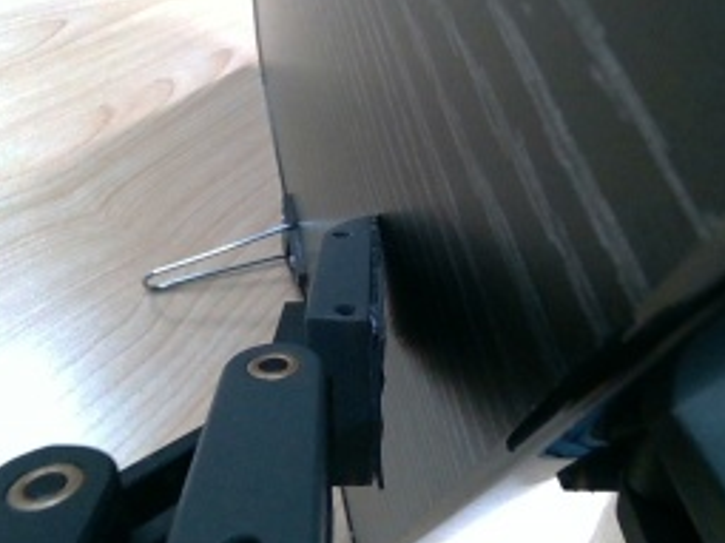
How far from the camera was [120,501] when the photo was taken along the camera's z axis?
0.212 feet

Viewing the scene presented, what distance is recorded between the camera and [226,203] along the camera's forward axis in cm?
32.0

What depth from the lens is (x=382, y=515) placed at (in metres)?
0.171

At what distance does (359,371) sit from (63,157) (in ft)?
0.870

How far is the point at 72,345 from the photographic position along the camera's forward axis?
0.255 meters

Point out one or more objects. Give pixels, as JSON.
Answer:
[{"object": "thin wire clip", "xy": [214, 257]}]

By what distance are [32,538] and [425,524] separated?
79 millimetres

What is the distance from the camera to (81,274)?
271mm

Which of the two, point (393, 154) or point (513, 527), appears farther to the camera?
point (513, 527)

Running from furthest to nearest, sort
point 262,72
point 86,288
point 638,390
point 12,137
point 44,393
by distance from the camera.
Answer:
point 262,72 > point 12,137 > point 86,288 > point 44,393 > point 638,390

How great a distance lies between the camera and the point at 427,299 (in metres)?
0.098

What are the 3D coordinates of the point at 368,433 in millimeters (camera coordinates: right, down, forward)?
(1, 23, 87)

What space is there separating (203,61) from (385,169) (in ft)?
0.920

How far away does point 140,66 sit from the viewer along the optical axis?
0.346 meters

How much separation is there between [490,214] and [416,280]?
32 millimetres

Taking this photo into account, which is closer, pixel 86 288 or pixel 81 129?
pixel 86 288

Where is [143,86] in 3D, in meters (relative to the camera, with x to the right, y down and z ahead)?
(-0.120, -0.102, 0.340)

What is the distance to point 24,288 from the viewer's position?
25.9cm
